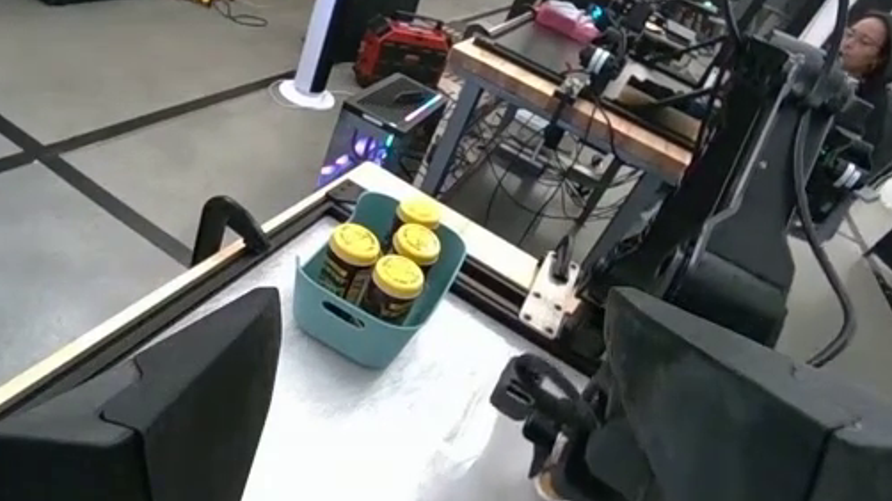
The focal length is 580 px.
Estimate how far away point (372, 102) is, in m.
1.96
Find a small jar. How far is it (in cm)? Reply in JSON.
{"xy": [354, 247], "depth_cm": 55.6}
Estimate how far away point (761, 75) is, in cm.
44.1
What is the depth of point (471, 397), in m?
0.60
